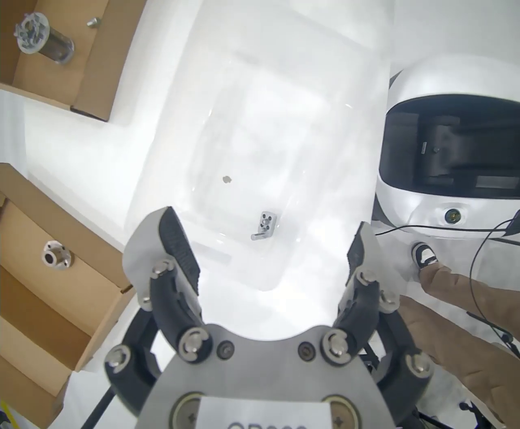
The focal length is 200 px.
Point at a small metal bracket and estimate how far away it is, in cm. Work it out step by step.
Position in the image: (263, 226)
Opposite edges: (259, 239), (272, 213)
Span in pixels = √((272 - 259)² + (239 - 213)²) = 29 px
Real span ≈ 4.7 cm
Distance from the camera = focal length × real span / span in pixels = 200 × 4.7 / 29 = 32.4 cm
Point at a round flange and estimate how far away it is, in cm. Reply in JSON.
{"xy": [56, 256], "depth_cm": 30.4}
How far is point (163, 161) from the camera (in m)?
0.305
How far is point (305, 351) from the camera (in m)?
0.061
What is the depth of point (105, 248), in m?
0.311
